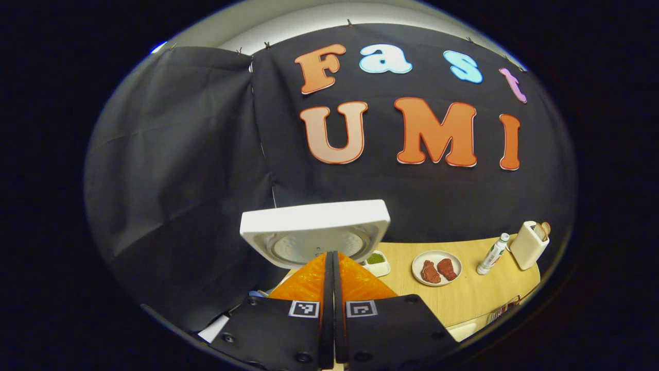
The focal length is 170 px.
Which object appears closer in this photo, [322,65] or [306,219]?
[306,219]

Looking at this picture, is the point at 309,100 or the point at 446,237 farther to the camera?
the point at 309,100

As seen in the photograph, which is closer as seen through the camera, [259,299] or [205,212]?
[259,299]

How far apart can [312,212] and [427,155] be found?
59.6 cm

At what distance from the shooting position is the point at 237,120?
2.260 feet

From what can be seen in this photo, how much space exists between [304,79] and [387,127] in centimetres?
51.0

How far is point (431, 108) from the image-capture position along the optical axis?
480 mm

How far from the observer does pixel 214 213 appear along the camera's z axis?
60.3 centimetres

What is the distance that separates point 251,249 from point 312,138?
2.503 feet

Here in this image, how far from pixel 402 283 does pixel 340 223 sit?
0.510 metres

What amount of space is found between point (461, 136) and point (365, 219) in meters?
0.628

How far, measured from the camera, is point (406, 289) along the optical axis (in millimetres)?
396

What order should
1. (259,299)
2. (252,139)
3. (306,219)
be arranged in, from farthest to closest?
(252,139)
(306,219)
(259,299)

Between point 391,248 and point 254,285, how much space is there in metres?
0.856

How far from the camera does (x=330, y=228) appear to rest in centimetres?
13.2

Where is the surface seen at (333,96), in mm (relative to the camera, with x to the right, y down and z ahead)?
(18, -470, 641)

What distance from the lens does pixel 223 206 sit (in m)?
0.650

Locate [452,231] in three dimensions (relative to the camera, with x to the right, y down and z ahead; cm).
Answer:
(54.5, 22.3, 56.0)

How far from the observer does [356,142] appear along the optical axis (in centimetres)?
67.5

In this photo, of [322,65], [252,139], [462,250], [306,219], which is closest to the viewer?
[306,219]

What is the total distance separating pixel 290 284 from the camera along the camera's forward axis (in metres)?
0.089

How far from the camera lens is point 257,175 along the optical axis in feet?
2.817

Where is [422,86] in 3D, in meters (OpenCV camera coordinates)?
(0.371, -0.457, 0.463)
